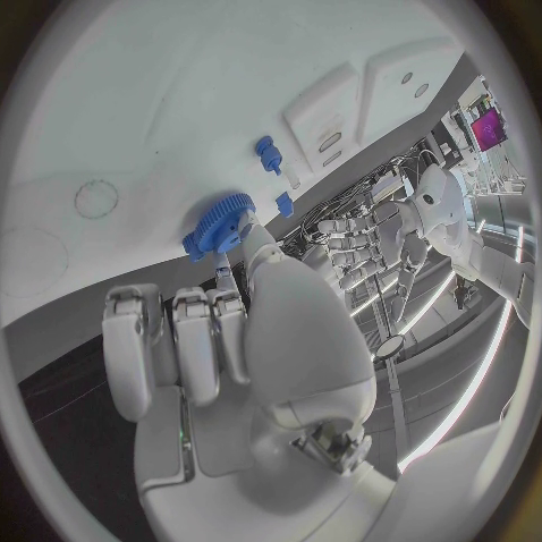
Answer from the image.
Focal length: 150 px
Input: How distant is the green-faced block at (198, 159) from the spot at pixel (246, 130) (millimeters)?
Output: green-faced block not found
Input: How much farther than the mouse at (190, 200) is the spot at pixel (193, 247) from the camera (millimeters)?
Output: no mouse visible
Input: Measure the peg at (268, 152) to the spot at pixel (278, 157), straight line. Answer in millimeters.
Output: 7 mm
Input: Give a pixel on a blue toothed gear, and its distance along the optical axis in millimeters.
Output: (217, 223), 114 mm
